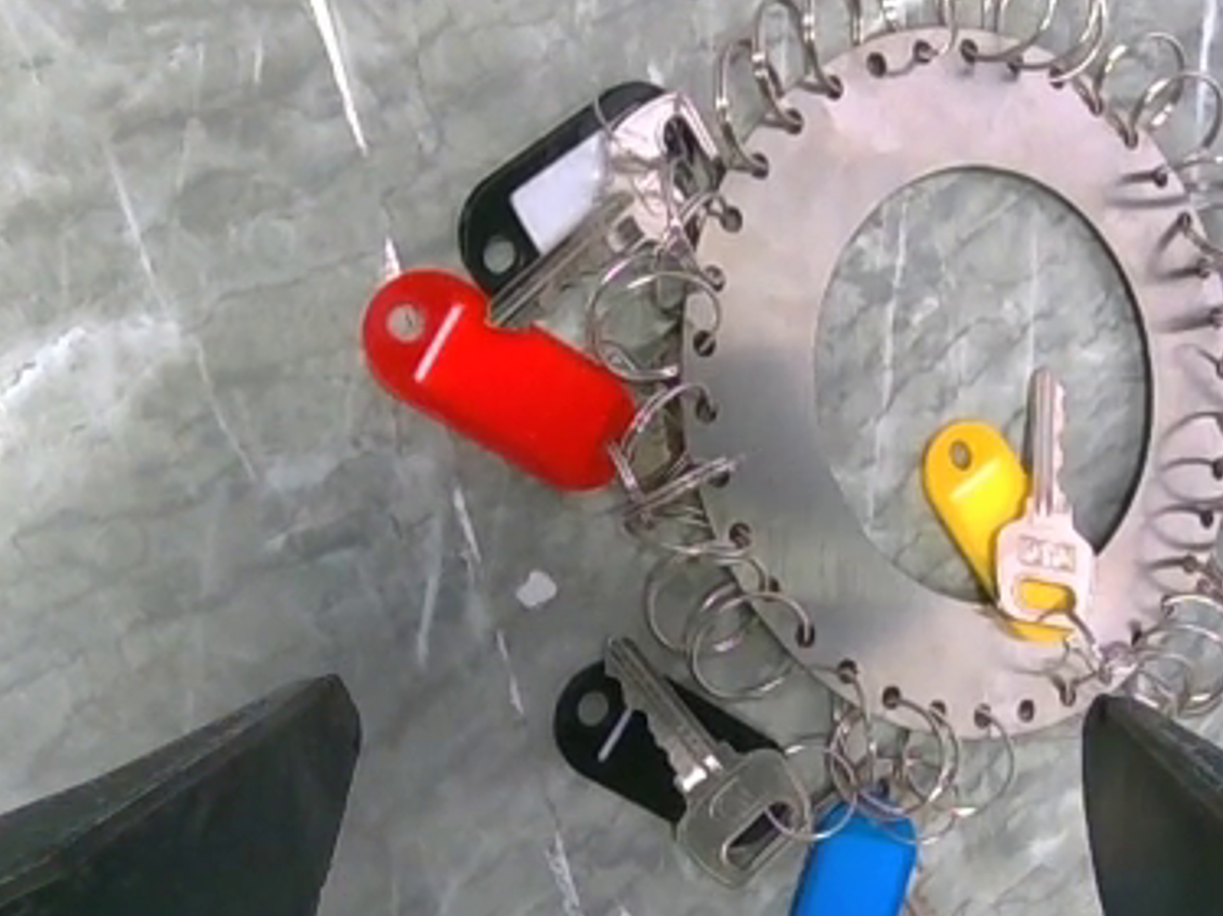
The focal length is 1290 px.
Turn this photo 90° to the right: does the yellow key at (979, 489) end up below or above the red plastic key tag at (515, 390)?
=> below
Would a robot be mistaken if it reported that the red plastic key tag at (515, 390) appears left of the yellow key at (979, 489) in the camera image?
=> no
